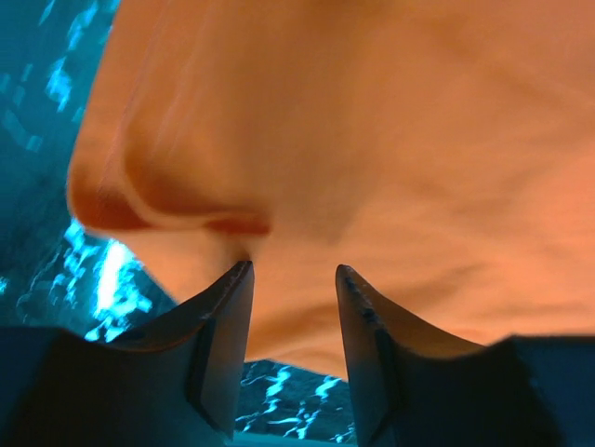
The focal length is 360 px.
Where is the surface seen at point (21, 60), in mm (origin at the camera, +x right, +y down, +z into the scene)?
(-86, -52, 112)

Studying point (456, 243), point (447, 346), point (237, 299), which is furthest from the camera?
point (456, 243)

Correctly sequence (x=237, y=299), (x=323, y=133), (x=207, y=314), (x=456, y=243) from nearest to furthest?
(x=207, y=314) → (x=237, y=299) → (x=323, y=133) → (x=456, y=243)

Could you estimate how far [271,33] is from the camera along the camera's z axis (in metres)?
0.112

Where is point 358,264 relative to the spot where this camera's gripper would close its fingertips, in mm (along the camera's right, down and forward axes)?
(30, -2, 25)

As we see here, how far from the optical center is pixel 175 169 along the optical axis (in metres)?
0.137

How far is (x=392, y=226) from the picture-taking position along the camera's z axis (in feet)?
0.532

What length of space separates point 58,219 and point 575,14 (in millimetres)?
202

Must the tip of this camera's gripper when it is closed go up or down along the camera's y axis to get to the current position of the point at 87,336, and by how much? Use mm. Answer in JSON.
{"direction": "down", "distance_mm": 39}

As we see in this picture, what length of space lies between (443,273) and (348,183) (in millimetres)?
76

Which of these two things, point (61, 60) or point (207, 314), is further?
point (61, 60)

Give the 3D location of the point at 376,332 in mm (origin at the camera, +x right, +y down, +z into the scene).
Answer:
(17, 23, 79)

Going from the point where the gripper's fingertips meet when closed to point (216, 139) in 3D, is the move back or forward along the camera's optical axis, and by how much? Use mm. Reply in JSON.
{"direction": "back", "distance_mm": 19}

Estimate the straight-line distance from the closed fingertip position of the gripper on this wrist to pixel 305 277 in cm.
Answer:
2.8

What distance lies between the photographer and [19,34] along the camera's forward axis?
108mm

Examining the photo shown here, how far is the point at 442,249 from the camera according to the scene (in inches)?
6.80

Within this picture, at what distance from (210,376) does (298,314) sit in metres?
0.119

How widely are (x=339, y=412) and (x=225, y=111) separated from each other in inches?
9.23

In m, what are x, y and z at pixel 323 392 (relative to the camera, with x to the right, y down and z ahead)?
(0.017, 0.114, 0.249)

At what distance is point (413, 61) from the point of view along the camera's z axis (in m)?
0.121

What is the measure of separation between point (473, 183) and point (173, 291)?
0.147m

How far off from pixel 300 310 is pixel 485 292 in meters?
0.100

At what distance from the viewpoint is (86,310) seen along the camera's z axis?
0.181 metres

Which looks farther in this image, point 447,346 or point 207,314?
point 207,314

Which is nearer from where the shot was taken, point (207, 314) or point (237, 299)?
point (207, 314)

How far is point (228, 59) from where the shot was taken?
0.116 m

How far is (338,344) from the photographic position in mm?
208
